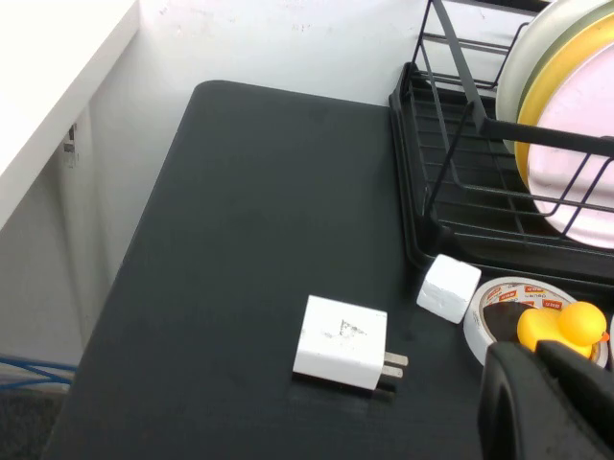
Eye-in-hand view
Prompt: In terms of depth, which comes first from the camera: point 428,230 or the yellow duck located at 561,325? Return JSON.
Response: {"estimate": "yellow duck located at 561,325"}

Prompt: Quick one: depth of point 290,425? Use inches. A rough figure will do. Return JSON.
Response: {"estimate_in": 13}

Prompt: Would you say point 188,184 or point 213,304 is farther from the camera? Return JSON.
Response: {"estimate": "point 188,184"}

